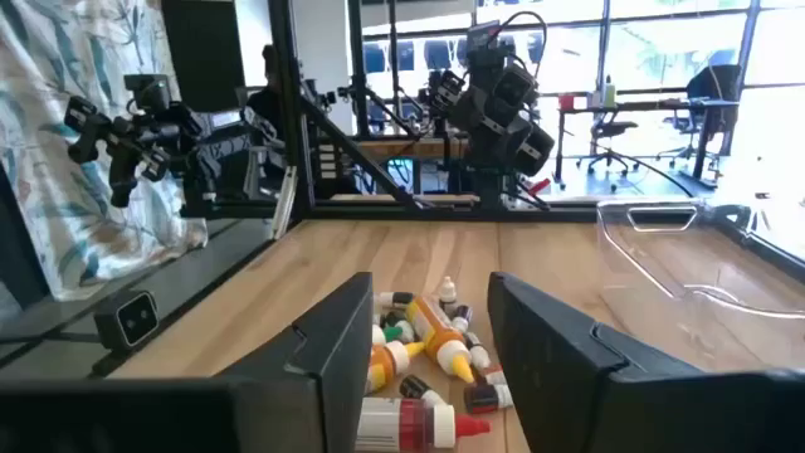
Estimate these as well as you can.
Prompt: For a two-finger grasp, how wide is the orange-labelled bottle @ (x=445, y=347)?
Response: 3.4 centimetres

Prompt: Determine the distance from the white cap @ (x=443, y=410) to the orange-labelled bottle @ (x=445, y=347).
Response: 7.5 centimetres

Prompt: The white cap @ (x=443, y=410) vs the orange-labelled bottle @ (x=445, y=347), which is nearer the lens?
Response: The white cap

